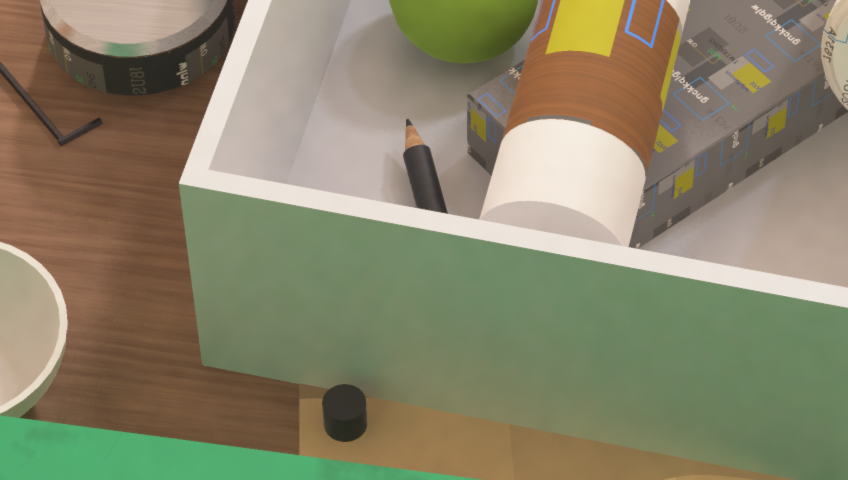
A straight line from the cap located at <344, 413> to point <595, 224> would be 13 centimetres long.
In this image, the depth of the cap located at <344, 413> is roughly 119 centimetres.
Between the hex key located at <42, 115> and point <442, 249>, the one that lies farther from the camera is the hex key located at <42, 115>.
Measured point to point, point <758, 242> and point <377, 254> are 20 centimetres apart.
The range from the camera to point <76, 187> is 128 centimetres.
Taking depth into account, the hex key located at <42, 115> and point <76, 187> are 4 centimetres apart.
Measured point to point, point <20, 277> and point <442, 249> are 20 centimetres apart.
